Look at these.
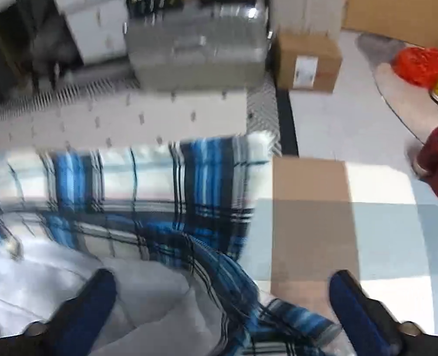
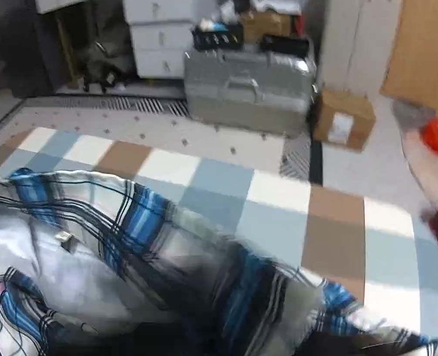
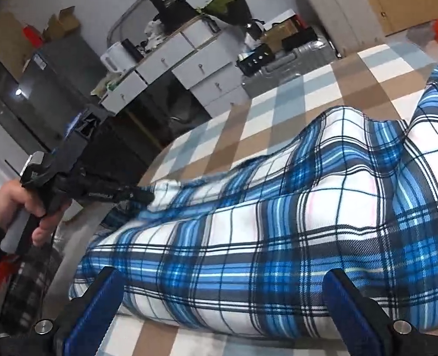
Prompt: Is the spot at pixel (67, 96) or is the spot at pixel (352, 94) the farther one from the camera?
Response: Out of the spot at pixel (67, 96) and the spot at pixel (352, 94), the one further from the camera is the spot at pixel (67, 96).

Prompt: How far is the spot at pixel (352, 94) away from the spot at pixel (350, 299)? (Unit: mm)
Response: The actual distance between the spot at pixel (352, 94) and the spot at pixel (350, 299) is close to 344 mm.

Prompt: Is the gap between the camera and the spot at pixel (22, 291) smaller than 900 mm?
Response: Yes.

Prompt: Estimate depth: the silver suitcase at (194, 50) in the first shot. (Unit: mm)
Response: The camera is separated from the silver suitcase at (194, 50) in the first shot by 794 mm.

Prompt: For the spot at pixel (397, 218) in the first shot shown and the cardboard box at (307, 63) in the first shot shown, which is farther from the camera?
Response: Of the two, the spot at pixel (397, 218) in the first shot shown and the cardboard box at (307, 63) in the first shot shown, the farther is the cardboard box at (307, 63) in the first shot shown.

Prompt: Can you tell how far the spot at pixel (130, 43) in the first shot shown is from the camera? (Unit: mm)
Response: The distance from the camera to the spot at pixel (130, 43) in the first shot shown is 777 mm.

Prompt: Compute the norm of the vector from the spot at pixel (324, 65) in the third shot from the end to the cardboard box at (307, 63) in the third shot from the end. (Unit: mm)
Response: Measured point to point, the spot at pixel (324, 65) in the third shot from the end and the cardboard box at (307, 63) in the third shot from the end are 59 mm apart.

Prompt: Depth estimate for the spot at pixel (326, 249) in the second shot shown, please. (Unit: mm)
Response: The spot at pixel (326, 249) in the second shot shown has a depth from the camera of 215 mm.

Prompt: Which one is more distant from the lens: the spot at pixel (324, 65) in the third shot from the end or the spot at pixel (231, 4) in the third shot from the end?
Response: Measured from the camera, the farther of the spot at pixel (324, 65) in the third shot from the end and the spot at pixel (231, 4) in the third shot from the end is the spot at pixel (324, 65) in the third shot from the end.

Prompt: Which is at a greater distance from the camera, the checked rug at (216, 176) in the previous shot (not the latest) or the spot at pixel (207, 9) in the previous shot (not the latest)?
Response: Between the checked rug at (216, 176) in the previous shot (not the latest) and the spot at pixel (207, 9) in the previous shot (not the latest), the more distant from the lens is the spot at pixel (207, 9) in the previous shot (not the latest).

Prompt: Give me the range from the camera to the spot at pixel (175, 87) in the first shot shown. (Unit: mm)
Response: Measured from the camera, the spot at pixel (175, 87) in the first shot shown is 928 mm away.

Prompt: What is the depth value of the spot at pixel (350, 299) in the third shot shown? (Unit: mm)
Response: The estimated depth of the spot at pixel (350, 299) in the third shot shown from the camera is 84 mm.

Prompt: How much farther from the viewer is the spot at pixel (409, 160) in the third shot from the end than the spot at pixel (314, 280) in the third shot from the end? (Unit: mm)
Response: The spot at pixel (409, 160) in the third shot from the end is more remote from the camera than the spot at pixel (314, 280) in the third shot from the end by 565 mm.

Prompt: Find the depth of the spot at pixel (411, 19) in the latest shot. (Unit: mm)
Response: The camera is separated from the spot at pixel (411, 19) in the latest shot by 1189 mm.

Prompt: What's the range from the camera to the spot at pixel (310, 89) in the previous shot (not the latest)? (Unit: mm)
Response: The estimated depth of the spot at pixel (310, 89) in the previous shot (not the latest) from the camera is 864 mm.

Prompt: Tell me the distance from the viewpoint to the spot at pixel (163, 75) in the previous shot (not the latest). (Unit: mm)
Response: The camera is separated from the spot at pixel (163, 75) in the previous shot (not the latest) by 1195 mm.

